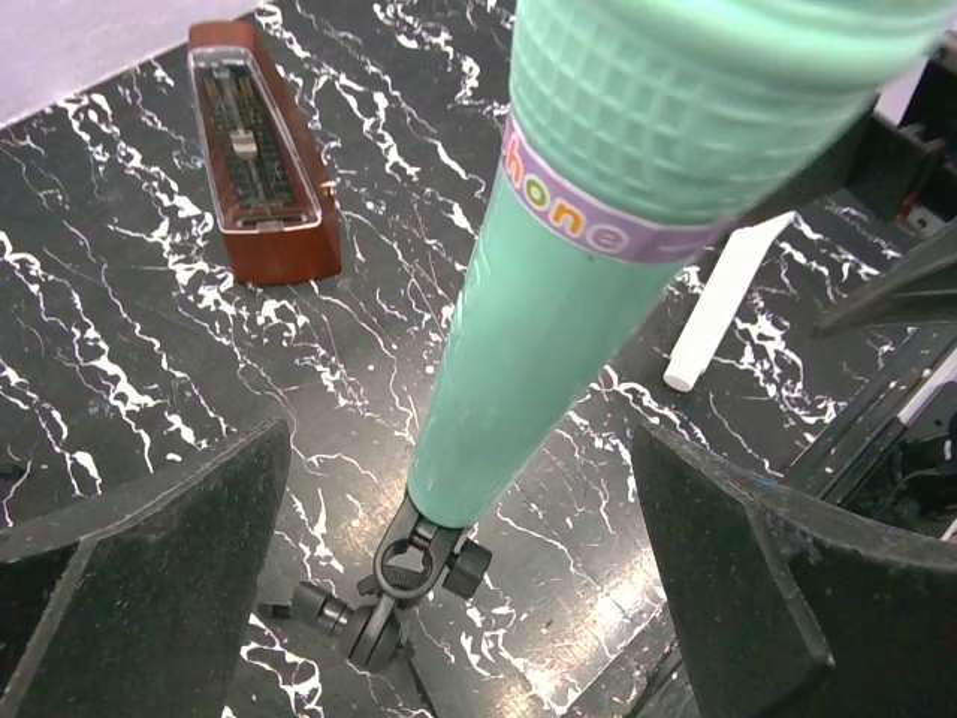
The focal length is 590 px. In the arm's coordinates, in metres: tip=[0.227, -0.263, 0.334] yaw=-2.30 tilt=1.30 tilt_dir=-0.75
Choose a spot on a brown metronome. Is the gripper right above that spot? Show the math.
Brown metronome: at (274, 193)
Where the gripper would land: (460, 435)
Error right in the image ≈ -0.125 m
Error up in the image ≈ 0.251 m
Image right, in the arm's axes = (cos(yaw), sin(yaw)) = (cos(-2.30), sin(-2.30)) = (-0.666, -0.746)
Image up, in the arm's axes = (-sin(yaw), cos(yaw)) = (0.746, -0.666)
Move = error right × image right + error up × image up = -0.125 × (-0.666, -0.746) + 0.251 × (0.746, -0.666) = (0.270, -0.074) m
New position = tip + move = (0.227, -0.263) + (0.270, -0.074) = (0.497, -0.337) m
Length of the move = √(0.270² + (-0.074)²) = 0.280 m
Lined up (within 0.02 m)? 0.280 ≥ 0.02, so no
